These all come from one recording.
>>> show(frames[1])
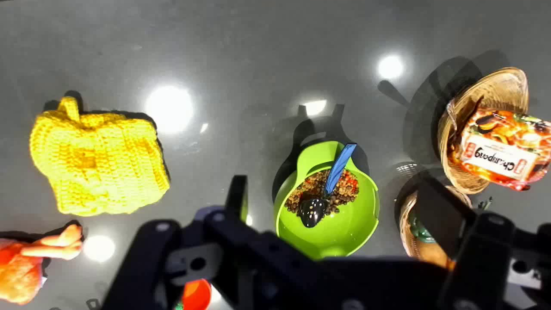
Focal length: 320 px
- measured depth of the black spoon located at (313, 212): 58cm
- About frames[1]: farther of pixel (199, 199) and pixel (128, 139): pixel (199, 199)
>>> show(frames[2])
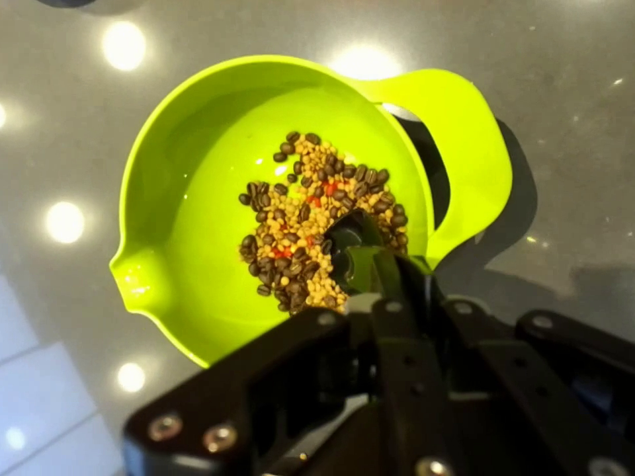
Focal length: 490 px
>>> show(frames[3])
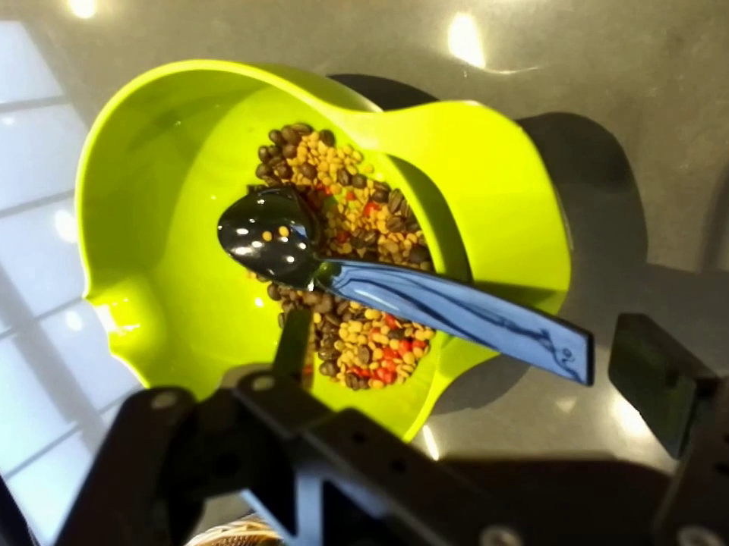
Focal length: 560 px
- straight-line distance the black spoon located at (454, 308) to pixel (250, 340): 18cm
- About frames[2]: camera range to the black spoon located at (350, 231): 28cm
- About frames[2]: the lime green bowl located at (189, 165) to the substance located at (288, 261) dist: 10cm
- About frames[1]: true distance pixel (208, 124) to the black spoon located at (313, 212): 24cm
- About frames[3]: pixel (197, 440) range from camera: 11cm
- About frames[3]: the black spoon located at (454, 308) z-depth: 18cm
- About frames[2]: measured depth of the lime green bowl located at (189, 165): 34cm
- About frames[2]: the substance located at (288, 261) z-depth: 35cm
